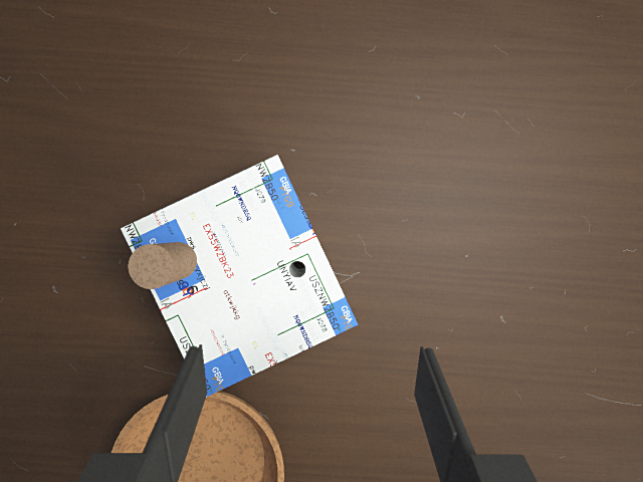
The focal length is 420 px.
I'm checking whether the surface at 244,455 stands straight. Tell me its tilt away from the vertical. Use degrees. ~90°
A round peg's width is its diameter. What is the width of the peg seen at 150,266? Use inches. ~0.8 in
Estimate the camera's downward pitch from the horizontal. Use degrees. ~88°
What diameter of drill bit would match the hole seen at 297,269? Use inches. ~0.4 in
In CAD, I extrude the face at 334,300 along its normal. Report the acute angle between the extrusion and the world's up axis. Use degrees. ~0°
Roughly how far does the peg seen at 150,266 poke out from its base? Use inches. ~1.6 in
